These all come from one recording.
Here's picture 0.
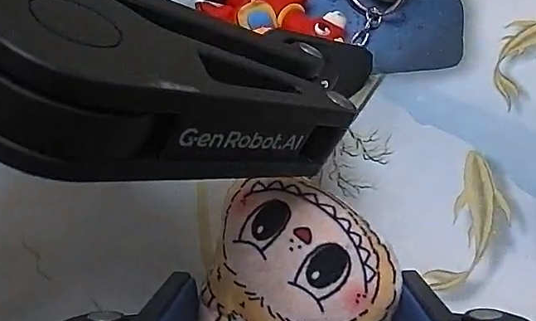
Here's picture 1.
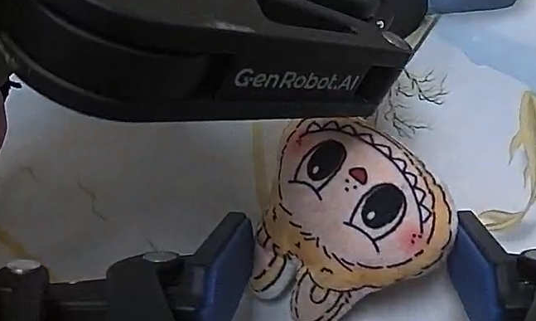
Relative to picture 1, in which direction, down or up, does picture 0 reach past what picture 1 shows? up
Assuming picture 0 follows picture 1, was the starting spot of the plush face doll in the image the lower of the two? no
